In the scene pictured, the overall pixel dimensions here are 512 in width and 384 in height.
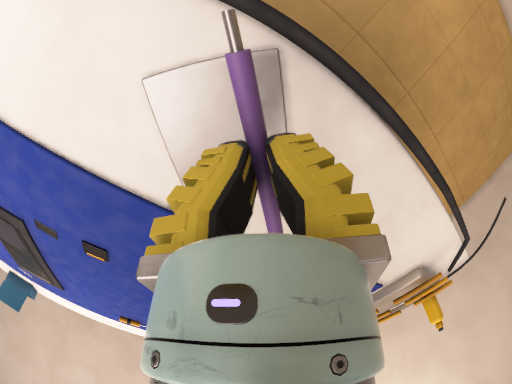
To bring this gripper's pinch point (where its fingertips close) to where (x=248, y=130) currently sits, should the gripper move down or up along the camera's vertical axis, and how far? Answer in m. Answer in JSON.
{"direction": "up", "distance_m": 0.020}

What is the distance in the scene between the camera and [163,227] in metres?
0.077

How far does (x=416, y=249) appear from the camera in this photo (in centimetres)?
37.5

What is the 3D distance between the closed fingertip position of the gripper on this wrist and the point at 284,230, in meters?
0.197

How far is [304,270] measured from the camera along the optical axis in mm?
41

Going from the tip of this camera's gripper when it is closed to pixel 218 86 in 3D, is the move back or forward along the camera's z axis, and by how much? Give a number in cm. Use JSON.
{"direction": "forward", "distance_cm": 5.1}

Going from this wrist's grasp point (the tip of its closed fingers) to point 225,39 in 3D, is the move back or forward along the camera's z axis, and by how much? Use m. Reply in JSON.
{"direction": "forward", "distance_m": 0.027}

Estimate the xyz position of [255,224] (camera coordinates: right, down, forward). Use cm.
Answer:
(-0.1, 4.3, 29.0)

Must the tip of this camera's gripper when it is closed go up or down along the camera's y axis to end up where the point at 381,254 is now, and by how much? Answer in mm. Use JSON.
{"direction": "down", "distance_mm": 28}

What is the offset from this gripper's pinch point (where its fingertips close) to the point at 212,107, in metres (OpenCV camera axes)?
(-0.041, -0.063, 0.063)

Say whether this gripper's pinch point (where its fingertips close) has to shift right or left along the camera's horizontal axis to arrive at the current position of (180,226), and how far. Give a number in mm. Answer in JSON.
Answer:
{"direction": "left", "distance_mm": 30}

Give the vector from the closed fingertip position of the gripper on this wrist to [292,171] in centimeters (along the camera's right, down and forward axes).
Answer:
(1.2, 0.2, -3.0)

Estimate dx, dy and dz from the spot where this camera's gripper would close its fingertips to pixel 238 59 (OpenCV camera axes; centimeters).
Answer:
(-1.0, -4.6, -3.5)

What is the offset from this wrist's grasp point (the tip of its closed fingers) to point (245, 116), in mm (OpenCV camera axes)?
(-8, -25, -16)

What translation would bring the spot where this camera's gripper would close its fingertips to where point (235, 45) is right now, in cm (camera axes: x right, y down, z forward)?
(-1.2, -5.2, -3.7)

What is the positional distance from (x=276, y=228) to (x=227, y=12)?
13.6 centimetres

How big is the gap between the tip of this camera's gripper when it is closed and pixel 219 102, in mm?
96

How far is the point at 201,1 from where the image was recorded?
0.122 meters
